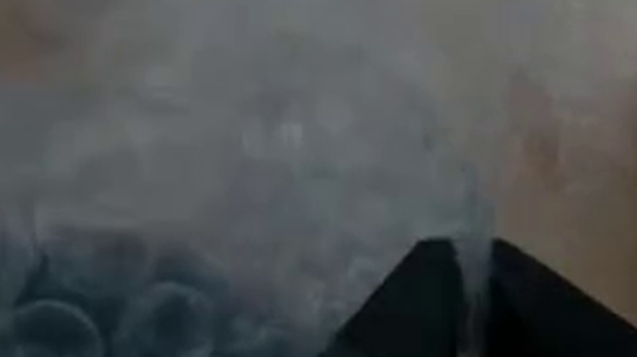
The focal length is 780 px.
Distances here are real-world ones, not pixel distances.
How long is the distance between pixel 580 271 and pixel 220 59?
0.161 meters

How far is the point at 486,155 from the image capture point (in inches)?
11.19

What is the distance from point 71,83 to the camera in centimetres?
21.0

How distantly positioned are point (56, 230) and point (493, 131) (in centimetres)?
15.9

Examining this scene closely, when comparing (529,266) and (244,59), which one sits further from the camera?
(244,59)

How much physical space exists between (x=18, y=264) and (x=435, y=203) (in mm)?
134

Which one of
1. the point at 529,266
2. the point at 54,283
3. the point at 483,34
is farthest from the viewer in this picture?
the point at 483,34

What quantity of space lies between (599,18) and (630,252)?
0.103m

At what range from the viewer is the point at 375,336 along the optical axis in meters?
0.073

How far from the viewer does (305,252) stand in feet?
0.778

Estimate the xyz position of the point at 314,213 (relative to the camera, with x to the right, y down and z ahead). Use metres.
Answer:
(-0.001, 0.010, 0.242)

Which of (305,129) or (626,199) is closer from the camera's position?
(305,129)

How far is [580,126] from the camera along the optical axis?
314 mm

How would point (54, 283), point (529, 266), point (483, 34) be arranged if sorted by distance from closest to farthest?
point (529, 266)
point (54, 283)
point (483, 34)

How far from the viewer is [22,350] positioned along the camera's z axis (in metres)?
0.191

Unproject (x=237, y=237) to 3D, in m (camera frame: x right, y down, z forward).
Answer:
(-0.022, 0.016, 0.227)

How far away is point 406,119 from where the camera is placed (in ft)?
0.877

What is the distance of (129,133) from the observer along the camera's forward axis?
0.216 m

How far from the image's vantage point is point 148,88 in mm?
221

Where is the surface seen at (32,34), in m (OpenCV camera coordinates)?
(-0.073, -0.037, 0.207)

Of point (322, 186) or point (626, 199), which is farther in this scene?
point (626, 199)

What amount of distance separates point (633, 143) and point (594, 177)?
32mm

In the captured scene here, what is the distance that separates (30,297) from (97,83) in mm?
58
